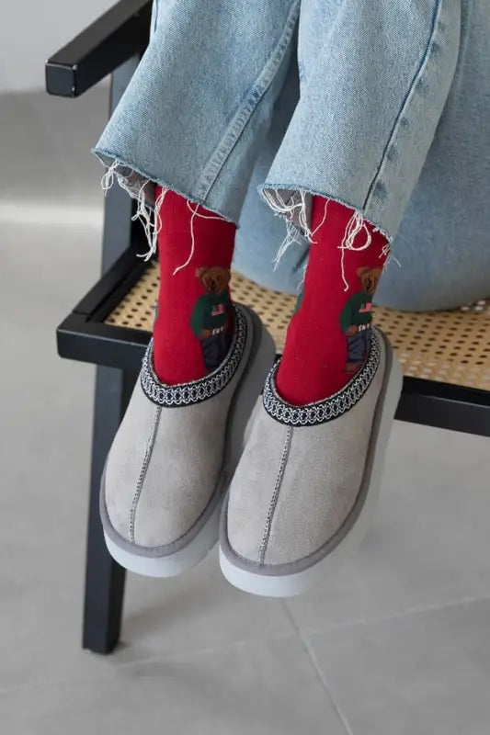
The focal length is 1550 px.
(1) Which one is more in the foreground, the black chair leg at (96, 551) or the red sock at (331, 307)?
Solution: The red sock.
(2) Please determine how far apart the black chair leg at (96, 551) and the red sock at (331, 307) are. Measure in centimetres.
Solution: 47.3 centimetres.
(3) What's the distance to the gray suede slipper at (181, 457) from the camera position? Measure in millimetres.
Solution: 1370 millimetres.
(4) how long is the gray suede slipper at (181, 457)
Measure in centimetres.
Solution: 25.5 centimetres.
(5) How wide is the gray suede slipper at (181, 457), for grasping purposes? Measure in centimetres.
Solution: 10.8 centimetres.
